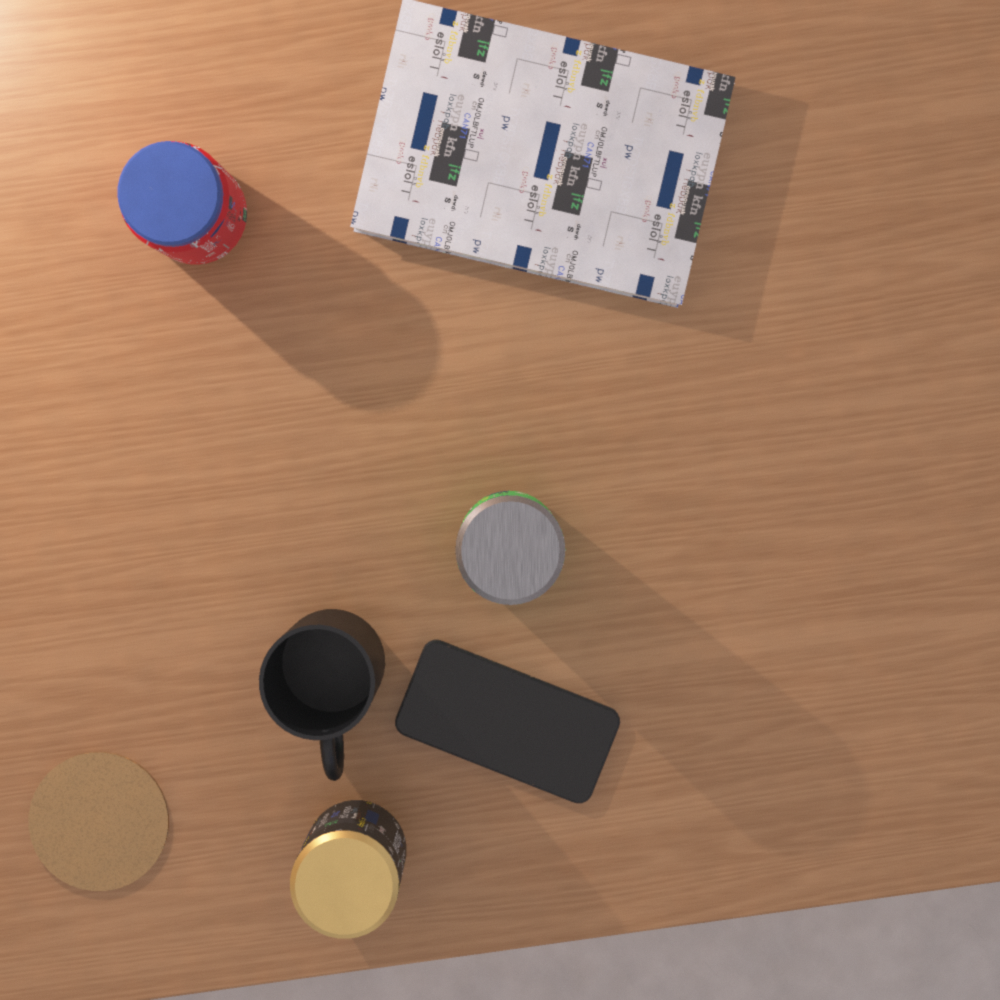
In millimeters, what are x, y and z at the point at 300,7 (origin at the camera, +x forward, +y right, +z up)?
(1271, -145, 358)

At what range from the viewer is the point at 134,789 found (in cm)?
128.7

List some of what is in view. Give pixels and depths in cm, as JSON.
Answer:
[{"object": "can", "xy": [349, 869], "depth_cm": 118.2}]

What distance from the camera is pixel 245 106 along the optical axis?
4.178 ft

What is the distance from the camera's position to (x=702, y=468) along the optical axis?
1283 millimetres

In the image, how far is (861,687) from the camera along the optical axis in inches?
50.74

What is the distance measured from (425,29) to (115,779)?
58.9 centimetres

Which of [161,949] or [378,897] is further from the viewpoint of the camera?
[161,949]

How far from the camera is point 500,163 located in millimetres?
1247

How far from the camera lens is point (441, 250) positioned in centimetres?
127.6

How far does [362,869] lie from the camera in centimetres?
118.2

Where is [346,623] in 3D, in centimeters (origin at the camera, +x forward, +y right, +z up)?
(121.9, -10.7, -8.6)

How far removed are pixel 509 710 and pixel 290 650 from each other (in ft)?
0.547

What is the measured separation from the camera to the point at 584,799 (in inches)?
50.52

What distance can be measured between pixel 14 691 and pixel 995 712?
72.3 cm

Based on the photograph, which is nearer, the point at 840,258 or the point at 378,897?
the point at 378,897

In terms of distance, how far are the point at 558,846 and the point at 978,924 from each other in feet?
2.672
